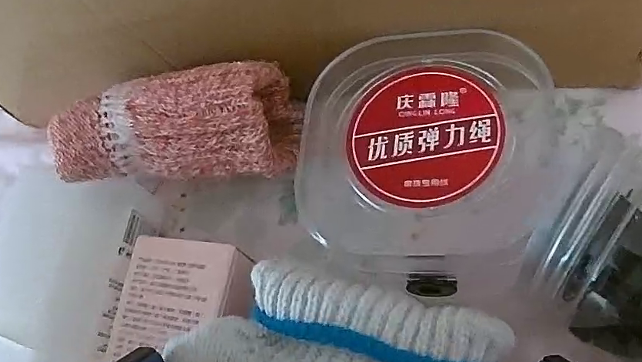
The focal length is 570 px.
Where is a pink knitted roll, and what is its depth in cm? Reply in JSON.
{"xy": [215, 121], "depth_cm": 16.2}
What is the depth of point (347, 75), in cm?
16.9
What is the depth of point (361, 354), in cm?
13.4
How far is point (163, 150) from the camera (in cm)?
16.8
